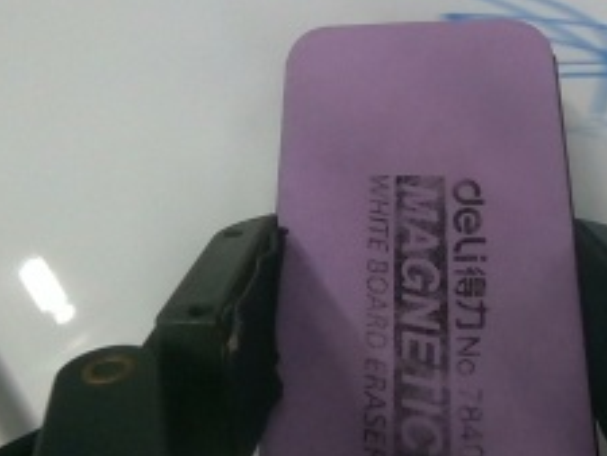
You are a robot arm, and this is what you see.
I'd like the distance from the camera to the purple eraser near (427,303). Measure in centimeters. Estimated at 8.3 cm.
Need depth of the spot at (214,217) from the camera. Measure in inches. Approximately 5.4 in.
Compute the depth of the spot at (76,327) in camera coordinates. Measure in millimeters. 134 mm from the camera.
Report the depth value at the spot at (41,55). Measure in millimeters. Around 162 mm.
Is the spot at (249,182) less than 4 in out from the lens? no
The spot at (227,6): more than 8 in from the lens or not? no
